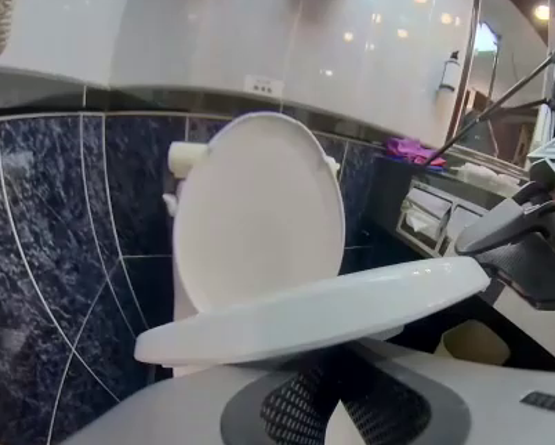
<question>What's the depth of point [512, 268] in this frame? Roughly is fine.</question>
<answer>About 11 cm</answer>
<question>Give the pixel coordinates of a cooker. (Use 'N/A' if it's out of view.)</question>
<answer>N/A</answer>
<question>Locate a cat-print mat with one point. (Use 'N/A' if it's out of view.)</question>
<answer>N/A</answer>
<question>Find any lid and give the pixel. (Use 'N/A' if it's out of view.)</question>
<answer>[261, 206]</answer>
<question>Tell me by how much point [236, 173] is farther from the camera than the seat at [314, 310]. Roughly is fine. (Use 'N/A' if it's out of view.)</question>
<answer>About 33 cm</answer>
